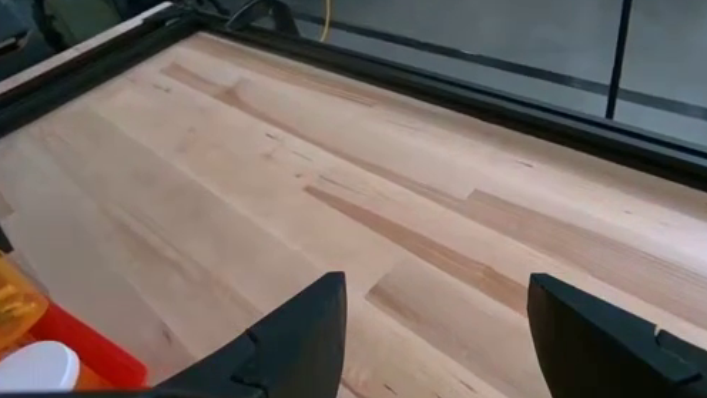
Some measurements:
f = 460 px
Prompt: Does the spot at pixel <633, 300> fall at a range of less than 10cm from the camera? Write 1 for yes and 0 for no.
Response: 0

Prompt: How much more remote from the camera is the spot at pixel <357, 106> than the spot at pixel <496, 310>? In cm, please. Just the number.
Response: 18.9

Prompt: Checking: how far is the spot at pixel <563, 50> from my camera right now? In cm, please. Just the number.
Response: 205.5

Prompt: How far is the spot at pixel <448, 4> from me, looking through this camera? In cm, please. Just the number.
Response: 267.3

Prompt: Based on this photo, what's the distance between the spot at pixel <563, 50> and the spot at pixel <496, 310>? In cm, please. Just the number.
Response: 214.0

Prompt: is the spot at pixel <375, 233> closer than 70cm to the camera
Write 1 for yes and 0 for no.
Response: 1

